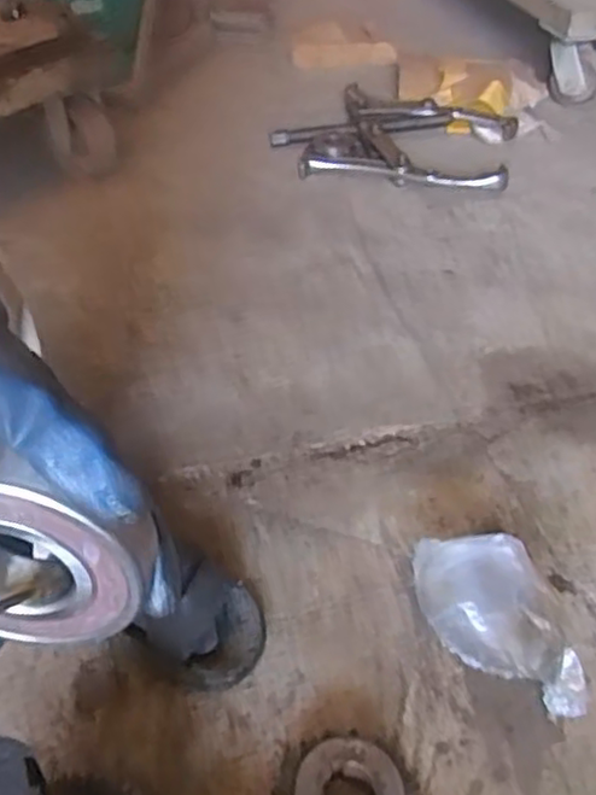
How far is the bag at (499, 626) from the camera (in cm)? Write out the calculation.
Edge pixels: (462, 536), (554, 719)
Real size ~ 16.2 cm
Size in the image = sqrt((554 - 462)**2 + (719 - 536)**2) = 205 px
Focal length ~ 780 px
Depth = focal length * real size / size in the image = 780 * 16.2 / 205 = 61.6 cm
